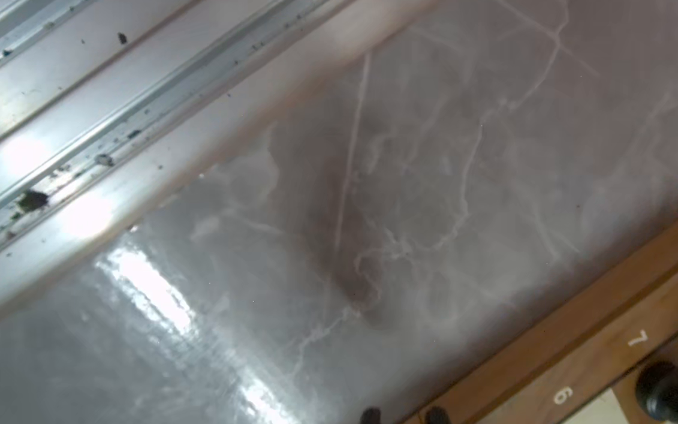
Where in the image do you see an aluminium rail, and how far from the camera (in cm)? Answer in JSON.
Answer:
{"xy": [31, 99], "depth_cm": 11.6}

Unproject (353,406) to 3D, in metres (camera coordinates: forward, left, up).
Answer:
(0.120, -0.005, -0.053)

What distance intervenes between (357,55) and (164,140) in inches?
1.95

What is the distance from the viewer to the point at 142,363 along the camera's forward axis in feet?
0.368

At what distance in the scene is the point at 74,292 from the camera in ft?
0.349

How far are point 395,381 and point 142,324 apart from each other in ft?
0.223

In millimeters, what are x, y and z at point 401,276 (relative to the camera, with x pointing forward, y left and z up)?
(109, -18, -16)

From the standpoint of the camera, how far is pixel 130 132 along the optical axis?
107 millimetres

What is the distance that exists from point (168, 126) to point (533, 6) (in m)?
0.092

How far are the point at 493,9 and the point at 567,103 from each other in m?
0.031

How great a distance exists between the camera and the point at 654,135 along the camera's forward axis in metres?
0.101

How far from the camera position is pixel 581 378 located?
0.105 m

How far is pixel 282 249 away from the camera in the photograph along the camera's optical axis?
0.345ft

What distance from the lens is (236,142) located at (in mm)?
98

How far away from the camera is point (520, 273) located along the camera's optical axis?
112 mm
